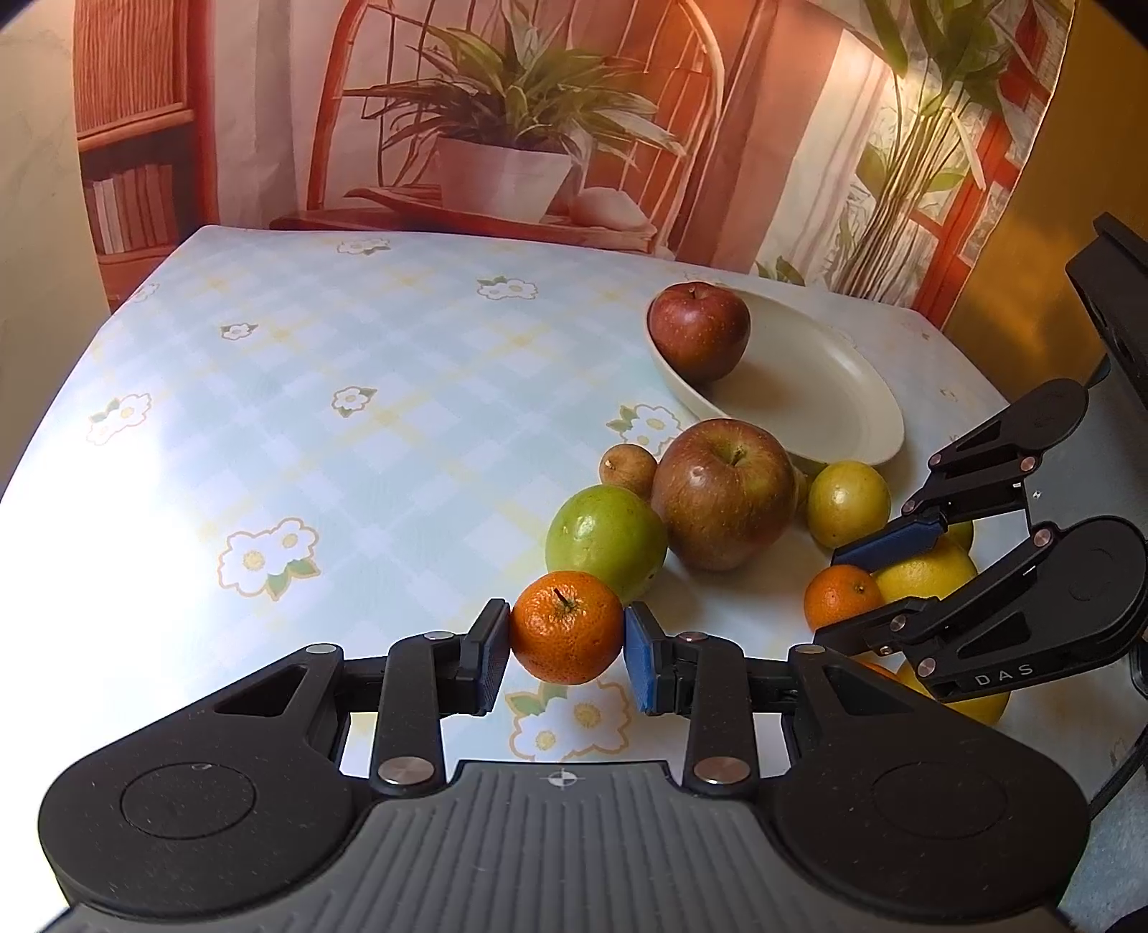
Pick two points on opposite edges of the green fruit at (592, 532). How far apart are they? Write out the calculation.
True span ~ 4.3 cm
Opposite edges: (555, 516), (662, 563)
Span in pixels = sqrt((662 - 555)**2 + (563 - 516)**2) = 117 px
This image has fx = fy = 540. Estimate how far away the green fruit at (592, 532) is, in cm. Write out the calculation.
Depth = focal length * true span / span in pixels = 540 * 4.3 / 117 = 19.8 cm
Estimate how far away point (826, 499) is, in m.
0.241
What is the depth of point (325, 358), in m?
0.285
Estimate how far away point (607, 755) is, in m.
0.173
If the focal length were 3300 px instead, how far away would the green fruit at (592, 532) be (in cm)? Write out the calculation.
Depth = focal length * true span / span in pixels = 3300 * 4.3 / 117 = 121.3 cm
